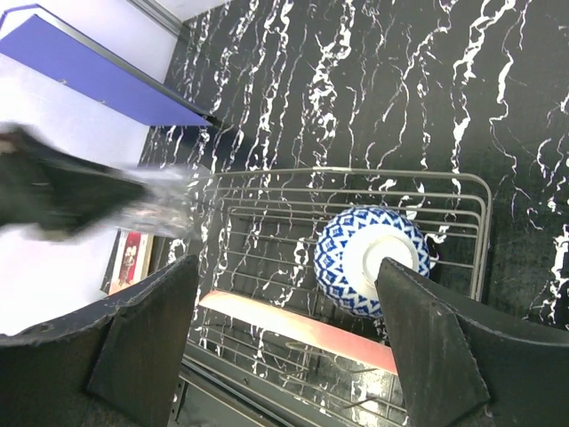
For the rack near column 480, row 231 versus the bowl near column 369, row 259, closer to the camera is the bowl.
When the surface at column 162, row 350 and the surface at column 243, row 203 are compared by camera distance, the farther is the surface at column 243, row 203.
Relative to the camera, the surface at column 468, row 326 sits at a depth of 74 mm.
The nearer to the camera, of the surface at column 252, row 36 and the surface at column 495, row 186, is the surface at column 495, row 186.
The straight-line distance between the surface at column 252, row 36 and the rack near column 480, row 231 is 567 mm.
